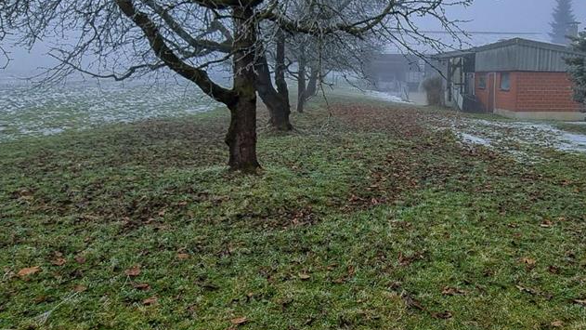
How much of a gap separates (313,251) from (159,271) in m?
1.21

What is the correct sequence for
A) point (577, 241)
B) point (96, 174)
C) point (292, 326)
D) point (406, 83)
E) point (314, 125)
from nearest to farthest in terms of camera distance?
point (292, 326), point (577, 241), point (96, 174), point (314, 125), point (406, 83)

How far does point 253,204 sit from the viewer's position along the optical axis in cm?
544

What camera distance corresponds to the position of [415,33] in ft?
13.8

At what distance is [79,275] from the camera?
152 inches

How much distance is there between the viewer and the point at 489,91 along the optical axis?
2086 cm

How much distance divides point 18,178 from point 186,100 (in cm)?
2015

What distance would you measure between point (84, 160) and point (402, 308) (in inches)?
304

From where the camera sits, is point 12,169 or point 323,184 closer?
point 323,184

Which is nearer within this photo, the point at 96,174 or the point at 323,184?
the point at 323,184

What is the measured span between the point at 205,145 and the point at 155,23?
17.8 feet

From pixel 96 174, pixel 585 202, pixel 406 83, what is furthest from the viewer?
pixel 406 83

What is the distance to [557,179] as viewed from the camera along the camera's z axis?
646cm

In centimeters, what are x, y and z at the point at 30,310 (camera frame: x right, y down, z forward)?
(-157, 89, 333)

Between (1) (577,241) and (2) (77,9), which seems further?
(2) (77,9)

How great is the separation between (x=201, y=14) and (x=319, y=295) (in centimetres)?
519

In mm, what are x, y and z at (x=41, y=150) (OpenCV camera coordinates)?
(-4979, -371, 10691)

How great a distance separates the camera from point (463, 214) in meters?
4.88

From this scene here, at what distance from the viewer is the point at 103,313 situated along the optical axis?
323cm

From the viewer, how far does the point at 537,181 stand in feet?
20.9

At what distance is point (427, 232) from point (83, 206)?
390 centimetres

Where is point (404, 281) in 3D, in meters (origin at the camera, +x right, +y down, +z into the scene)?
(0.87, 0.88, 3.37)

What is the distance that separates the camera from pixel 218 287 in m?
3.51
